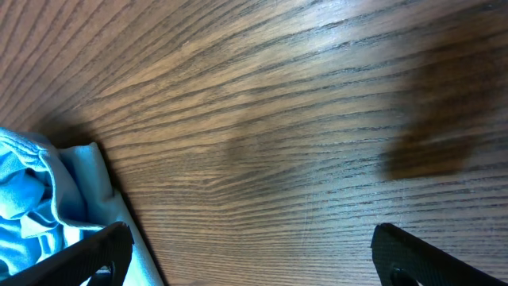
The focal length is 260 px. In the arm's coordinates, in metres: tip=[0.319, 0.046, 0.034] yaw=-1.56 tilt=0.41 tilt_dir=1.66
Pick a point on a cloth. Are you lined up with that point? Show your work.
Cloth: at (60, 201)
Spot straight below the gripper: (286, 174)
Offset right in the image ≈ -0.145 m
Offset up in the image ≈ -0.039 m
Image right, in the arm's axes = (cos(yaw), sin(yaw)) = (cos(-1.56), sin(-1.56)) = (0.011, -1.000)
Image up, in the arm's axes = (-sin(yaw), cos(yaw)) = (1.000, 0.011)
Move = offset right × image right + offset up × image up = -0.145 × (0.011, -1.000) + (-0.039) × (1.000, 0.011) = (-0.041, 0.145) m
Goal = tip + move = (0.319, 0.046) + (-0.041, 0.145) = (0.278, 0.191) m
Length of the move = √((-0.041)² + 0.145²) = 0.151 m
Lined up (within 0.02 m)? 0.151 ≥ 0.02, so no
